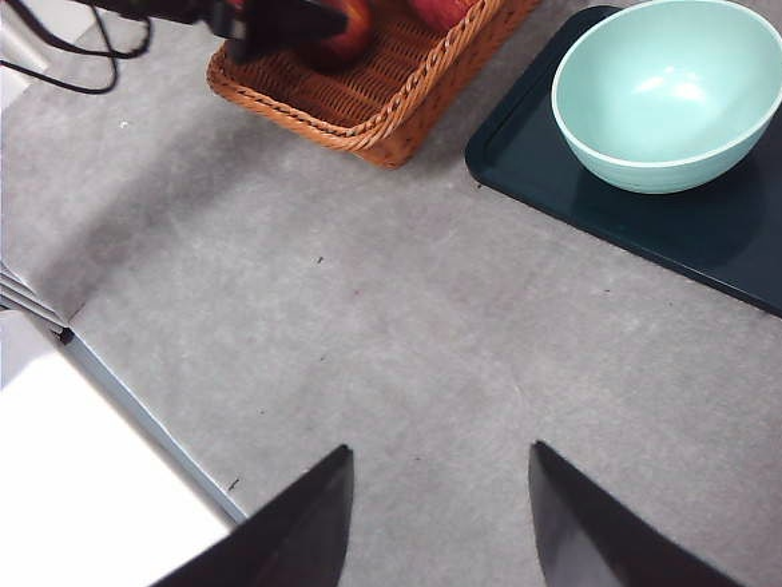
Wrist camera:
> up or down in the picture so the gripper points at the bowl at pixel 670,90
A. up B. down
A
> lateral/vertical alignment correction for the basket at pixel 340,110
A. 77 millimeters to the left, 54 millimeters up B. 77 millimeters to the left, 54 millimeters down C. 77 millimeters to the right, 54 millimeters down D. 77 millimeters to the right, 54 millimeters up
A
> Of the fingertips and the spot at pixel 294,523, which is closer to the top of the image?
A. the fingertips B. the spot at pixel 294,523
A
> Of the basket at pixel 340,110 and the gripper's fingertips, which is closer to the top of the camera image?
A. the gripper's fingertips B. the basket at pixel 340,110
B
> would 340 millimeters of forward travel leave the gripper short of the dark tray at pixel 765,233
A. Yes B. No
B
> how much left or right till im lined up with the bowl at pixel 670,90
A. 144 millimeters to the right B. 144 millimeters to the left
A
